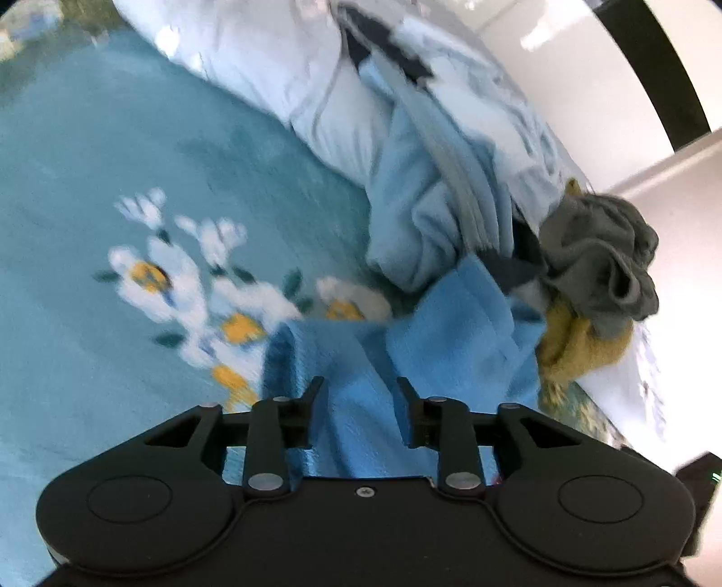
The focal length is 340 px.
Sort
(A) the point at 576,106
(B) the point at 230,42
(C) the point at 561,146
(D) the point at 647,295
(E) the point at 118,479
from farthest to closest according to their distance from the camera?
(A) the point at 576,106 → (C) the point at 561,146 → (D) the point at 647,295 → (B) the point at 230,42 → (E) the point at 118,479

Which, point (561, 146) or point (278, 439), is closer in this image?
point (278, 439)

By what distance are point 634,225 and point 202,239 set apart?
48.7 cm

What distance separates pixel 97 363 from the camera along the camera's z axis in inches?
5.13

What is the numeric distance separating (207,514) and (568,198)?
413 mm

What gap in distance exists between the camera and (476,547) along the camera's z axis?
42mm

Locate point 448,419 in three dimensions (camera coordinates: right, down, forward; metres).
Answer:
(0.023, 0.033, 0.088)

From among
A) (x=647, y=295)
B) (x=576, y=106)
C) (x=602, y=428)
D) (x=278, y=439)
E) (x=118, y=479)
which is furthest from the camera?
(x=576, y=106)

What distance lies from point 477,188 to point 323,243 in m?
0.116

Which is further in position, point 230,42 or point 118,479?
point 230,42

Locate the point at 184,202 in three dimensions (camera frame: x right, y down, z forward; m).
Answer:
(-0.116, -0.064, 0.187)

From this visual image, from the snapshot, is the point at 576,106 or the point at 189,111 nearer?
the point at 189,111

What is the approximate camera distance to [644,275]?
0.269m

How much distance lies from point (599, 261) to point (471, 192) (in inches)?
6.67

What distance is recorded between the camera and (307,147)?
26.2 cm

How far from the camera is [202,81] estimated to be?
0.217 meters

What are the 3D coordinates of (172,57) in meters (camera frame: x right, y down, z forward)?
(-0.160, -0.202, 0.188)

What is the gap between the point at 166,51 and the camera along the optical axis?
7.19 inches

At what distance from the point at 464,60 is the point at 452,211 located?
0.229 m

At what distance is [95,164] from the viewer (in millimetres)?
151

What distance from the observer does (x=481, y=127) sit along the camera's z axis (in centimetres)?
20.2

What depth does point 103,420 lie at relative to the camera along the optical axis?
0.123 metres

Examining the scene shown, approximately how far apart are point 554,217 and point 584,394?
1.004 ft
